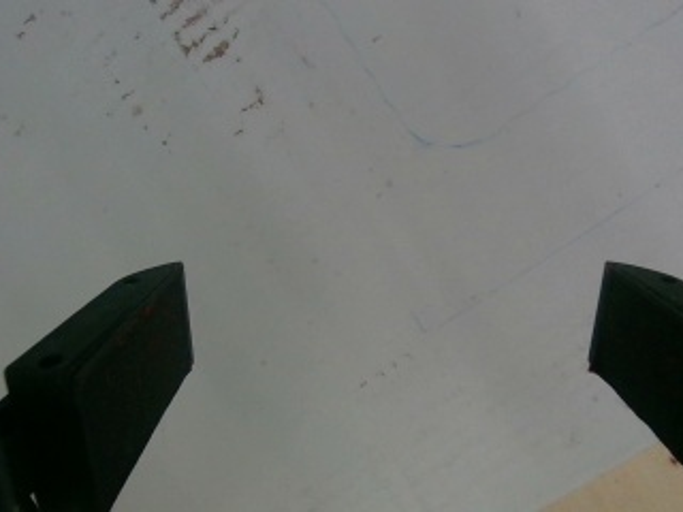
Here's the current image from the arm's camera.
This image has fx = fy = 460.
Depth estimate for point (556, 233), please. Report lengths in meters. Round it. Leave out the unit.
0.24
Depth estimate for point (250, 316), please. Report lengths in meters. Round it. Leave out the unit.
0.25
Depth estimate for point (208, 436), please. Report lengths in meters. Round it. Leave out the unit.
0.26
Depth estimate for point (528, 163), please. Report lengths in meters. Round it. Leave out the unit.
0.24
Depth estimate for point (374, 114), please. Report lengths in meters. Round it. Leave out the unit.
0.24
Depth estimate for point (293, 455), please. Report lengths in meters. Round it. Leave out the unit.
0.26
